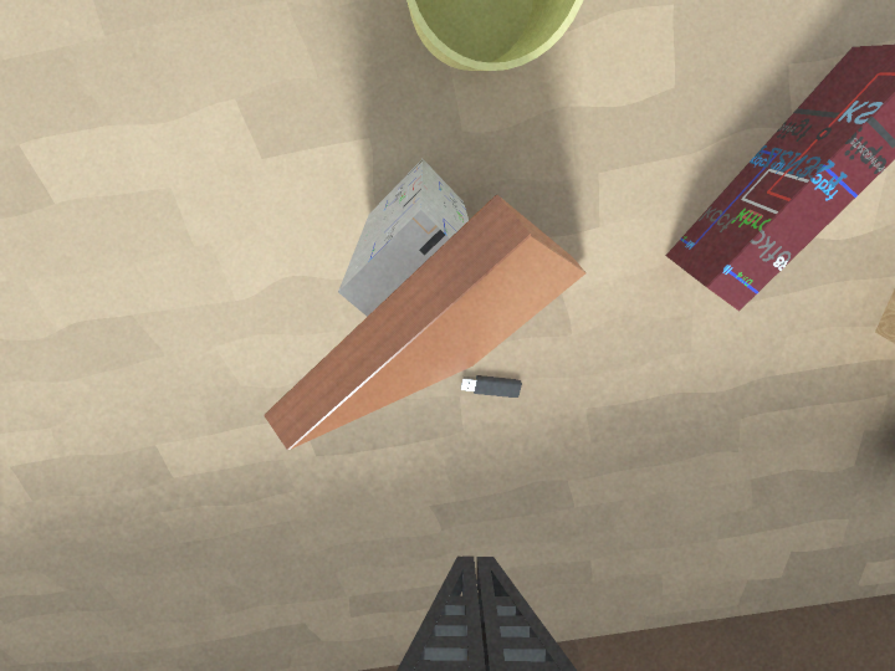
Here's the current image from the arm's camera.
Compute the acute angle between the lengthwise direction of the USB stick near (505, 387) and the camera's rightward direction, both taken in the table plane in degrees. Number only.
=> 9
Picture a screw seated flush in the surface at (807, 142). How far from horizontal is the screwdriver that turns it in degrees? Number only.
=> 0
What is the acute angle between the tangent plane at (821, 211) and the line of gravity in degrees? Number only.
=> 90
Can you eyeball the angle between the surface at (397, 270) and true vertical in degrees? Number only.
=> 90
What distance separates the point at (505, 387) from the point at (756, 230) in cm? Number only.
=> 22
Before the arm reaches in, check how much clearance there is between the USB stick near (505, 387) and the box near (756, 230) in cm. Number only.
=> 15
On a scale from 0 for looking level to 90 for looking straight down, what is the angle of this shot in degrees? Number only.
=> 61
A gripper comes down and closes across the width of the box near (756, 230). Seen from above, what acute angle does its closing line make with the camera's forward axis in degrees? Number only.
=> 57
